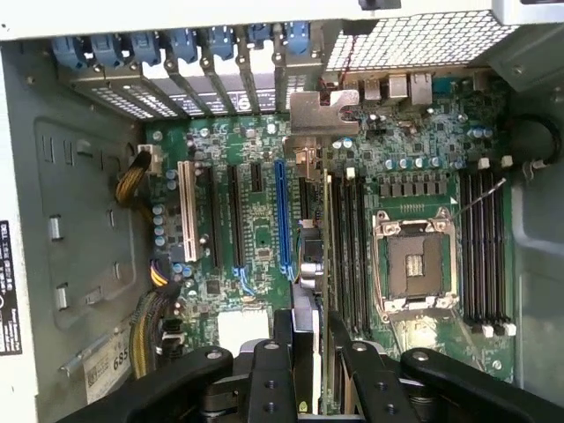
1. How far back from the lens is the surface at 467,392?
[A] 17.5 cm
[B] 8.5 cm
B
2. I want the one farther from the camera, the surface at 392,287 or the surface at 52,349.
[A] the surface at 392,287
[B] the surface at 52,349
A
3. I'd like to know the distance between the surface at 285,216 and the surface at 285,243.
2.4 cm
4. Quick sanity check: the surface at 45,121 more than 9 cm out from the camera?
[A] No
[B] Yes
B
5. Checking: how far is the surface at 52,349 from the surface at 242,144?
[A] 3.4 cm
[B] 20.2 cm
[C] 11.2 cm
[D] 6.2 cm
B
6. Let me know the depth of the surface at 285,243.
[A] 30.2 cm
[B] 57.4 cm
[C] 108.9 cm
A
